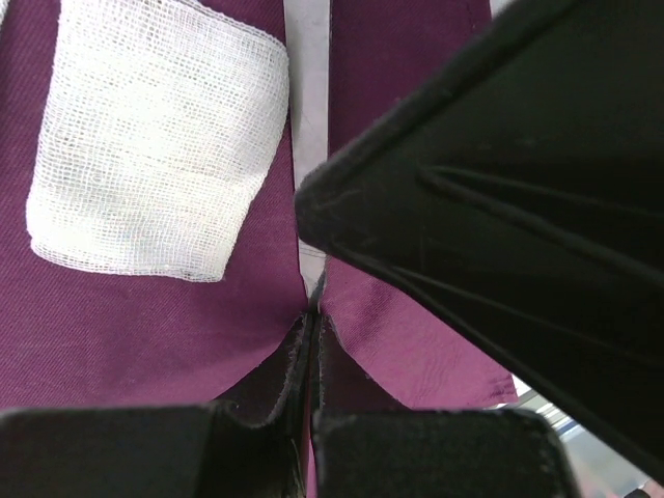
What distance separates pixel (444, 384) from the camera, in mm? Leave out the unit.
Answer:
214
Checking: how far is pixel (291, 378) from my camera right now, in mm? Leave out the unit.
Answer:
88
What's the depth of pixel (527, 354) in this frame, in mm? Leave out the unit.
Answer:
62
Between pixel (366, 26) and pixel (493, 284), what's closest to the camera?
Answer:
pixel (493, 284)
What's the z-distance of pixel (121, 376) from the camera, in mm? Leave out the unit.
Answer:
129
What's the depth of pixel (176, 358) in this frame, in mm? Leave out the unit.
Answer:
134
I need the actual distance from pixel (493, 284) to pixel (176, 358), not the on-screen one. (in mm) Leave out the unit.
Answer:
109
